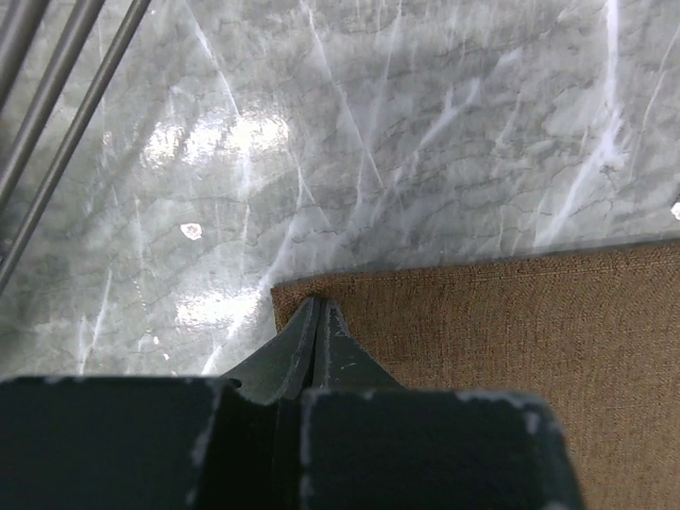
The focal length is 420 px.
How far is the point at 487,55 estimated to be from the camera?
0.431ft

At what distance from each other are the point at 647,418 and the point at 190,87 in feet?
0.705

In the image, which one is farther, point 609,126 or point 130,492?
point 609,126

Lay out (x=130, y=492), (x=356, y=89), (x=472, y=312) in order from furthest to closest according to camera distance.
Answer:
(x=472, y=312), (x=356, y=89), (x=130, y=492)

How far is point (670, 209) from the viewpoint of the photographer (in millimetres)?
148

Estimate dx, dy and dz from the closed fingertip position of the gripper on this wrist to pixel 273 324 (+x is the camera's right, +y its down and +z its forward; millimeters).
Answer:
(-18, 7, 7)

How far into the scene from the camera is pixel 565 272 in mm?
151

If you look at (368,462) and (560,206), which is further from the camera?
(560,206)

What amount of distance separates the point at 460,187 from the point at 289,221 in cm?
6.0

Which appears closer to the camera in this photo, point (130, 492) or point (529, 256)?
point (130, 492)

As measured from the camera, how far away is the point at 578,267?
5.92 inches

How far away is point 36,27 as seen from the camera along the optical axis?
0.411 feet

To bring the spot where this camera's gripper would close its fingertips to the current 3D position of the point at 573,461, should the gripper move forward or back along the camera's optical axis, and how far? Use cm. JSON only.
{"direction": "forward", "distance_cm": 2.6}

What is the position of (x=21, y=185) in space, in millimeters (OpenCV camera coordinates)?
(-107, -24, 139)

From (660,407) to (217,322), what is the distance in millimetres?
181

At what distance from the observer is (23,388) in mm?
33

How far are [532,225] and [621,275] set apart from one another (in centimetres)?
3.9

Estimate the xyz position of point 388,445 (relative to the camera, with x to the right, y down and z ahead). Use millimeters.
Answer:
(4, 14, 31)

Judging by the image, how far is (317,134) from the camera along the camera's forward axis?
0.449 ft

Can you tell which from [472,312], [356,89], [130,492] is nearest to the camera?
[130,492]

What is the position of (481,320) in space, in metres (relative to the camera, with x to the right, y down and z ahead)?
(0.054, 0.023, 0.155)

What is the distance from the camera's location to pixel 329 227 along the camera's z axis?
0.480ft

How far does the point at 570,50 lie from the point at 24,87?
173mm

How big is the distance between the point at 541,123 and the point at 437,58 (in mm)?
41

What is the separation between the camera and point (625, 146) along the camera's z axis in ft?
0.462

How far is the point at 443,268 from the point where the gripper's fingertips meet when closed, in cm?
4.6

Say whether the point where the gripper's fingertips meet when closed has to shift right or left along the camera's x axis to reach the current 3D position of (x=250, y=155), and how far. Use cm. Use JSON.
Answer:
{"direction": "left", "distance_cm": 2.4}
